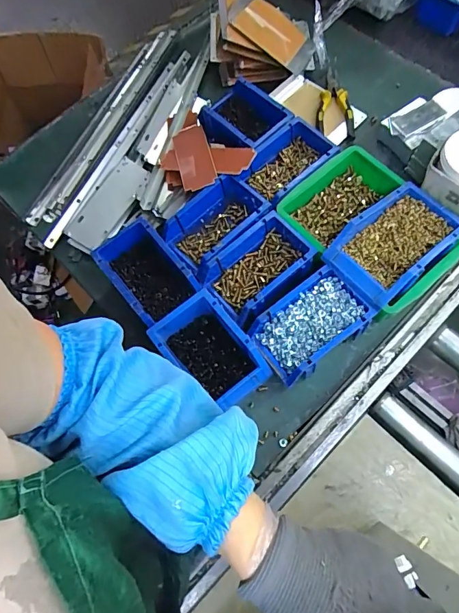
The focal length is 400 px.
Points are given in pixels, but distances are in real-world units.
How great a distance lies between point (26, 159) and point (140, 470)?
72.5 centimetres

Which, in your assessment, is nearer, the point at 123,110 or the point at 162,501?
the point at 162,501

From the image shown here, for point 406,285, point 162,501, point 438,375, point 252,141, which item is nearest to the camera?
point 162,501

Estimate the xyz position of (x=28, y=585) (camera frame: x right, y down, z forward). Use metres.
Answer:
(-0.087, 0.121, 0.182)

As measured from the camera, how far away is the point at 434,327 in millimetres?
598

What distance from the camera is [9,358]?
244 mm

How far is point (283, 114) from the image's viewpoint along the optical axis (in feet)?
2.192

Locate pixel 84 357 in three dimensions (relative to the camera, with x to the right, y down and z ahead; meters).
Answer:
(-0.099, 0.035, 0.286)

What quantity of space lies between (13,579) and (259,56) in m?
0.804

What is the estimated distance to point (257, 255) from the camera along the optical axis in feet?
2.068

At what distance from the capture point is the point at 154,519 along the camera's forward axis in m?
0.254

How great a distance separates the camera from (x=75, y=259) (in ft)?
2.312

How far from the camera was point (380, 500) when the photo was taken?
531mm

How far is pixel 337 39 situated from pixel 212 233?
466mm

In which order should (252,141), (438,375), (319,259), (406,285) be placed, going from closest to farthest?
(406,285)
(319,259)
(252,141)
(438,375)

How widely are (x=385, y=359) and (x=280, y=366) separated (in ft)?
0.558

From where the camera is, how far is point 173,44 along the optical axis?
0.809 meters

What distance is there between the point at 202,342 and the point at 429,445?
0.355 m

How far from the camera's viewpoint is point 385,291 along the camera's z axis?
520mm

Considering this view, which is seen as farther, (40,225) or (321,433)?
(40,225)

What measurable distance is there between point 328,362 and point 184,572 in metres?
0.324

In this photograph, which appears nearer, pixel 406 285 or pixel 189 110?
pixel 406 285

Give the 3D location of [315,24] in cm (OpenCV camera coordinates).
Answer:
(16.1, -52.2, 73.1)
